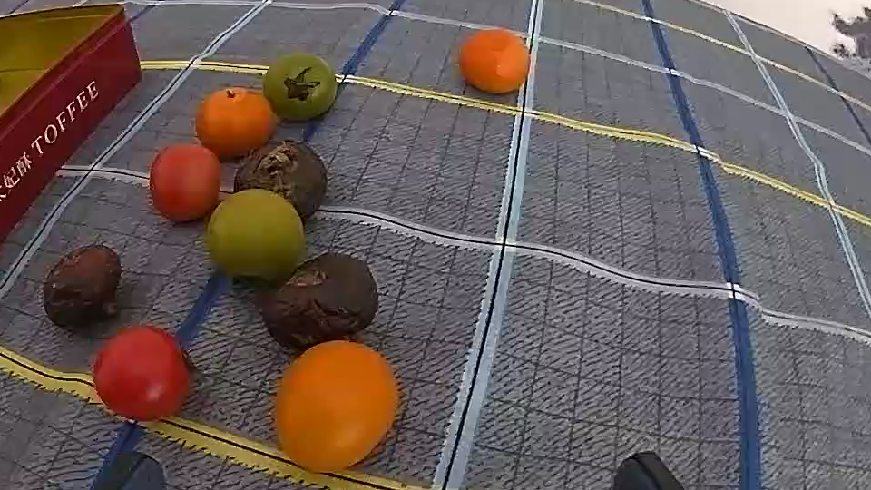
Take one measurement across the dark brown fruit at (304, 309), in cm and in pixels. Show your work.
Actual span ≈ 3.8 cm
Edge pixels: (267, 326), (373, 278)
Span in pixels = √((373 - 267)² + (326 - 278)²) = 116 px
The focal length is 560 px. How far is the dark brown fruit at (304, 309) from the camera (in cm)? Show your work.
Distance = focal length · actual span / span in pixels = 560 · 3.8 / 116 = 18.3 cm
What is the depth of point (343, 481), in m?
0.165
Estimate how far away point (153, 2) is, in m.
0.401
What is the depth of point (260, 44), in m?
0.338
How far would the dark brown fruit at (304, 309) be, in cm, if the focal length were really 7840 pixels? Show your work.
Distance = focal length · actual span / span in pixels = 7840 · 3.8 / 116 = 256.8 cm
